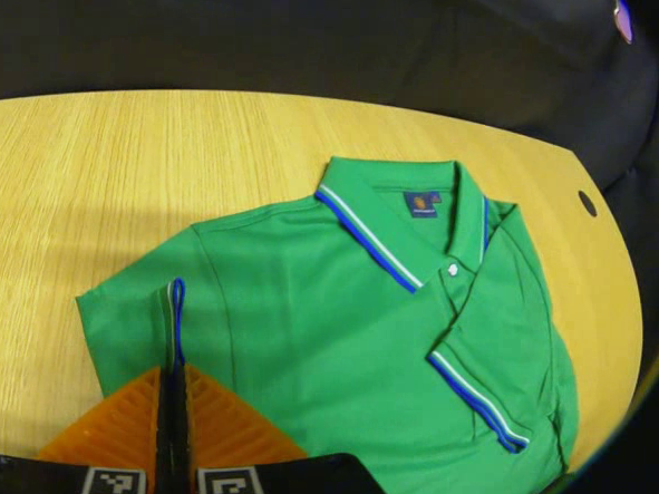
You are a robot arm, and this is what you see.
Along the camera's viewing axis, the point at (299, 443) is 6.2 in out.
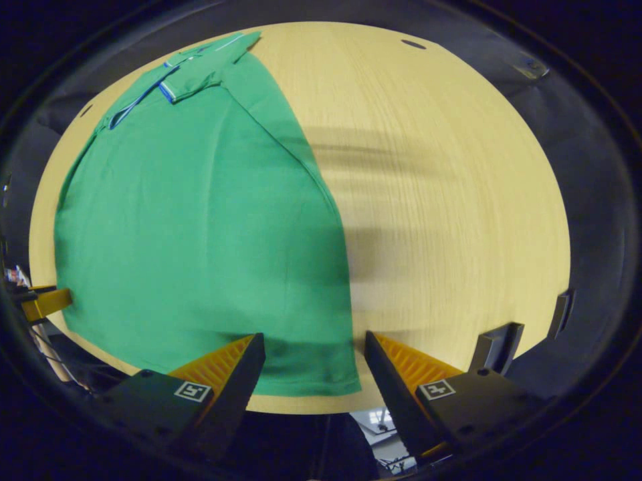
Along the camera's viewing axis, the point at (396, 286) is 5.1 in out.
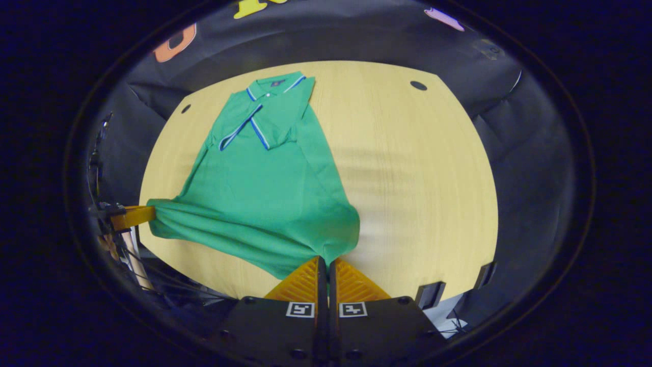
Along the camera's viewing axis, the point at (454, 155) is 10.2 in out.
